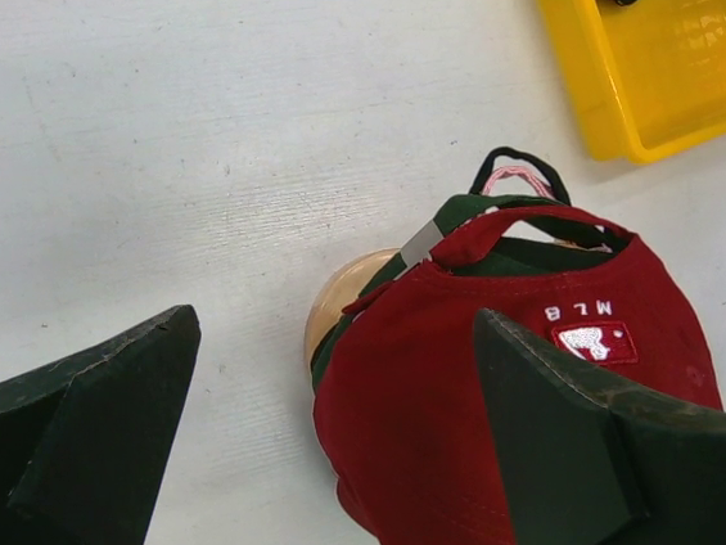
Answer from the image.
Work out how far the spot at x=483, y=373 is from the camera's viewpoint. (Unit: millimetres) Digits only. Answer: 141
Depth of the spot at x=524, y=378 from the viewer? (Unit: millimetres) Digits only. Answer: 107
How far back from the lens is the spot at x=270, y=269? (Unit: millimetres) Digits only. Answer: 393
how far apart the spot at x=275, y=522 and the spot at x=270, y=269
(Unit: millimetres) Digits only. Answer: 196
